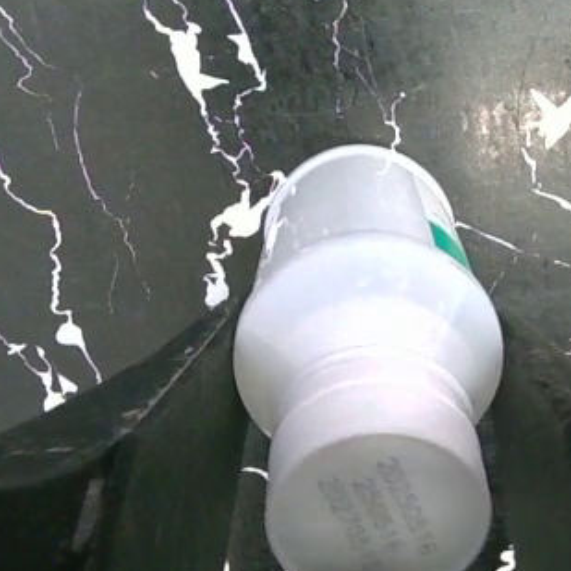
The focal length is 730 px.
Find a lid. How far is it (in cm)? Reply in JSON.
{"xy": [377, 509], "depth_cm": 9.2}
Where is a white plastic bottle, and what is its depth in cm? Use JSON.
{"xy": [368, 339], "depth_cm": 10.6}
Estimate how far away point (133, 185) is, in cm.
17.5
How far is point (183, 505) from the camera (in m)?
0.102
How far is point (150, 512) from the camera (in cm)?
8.8
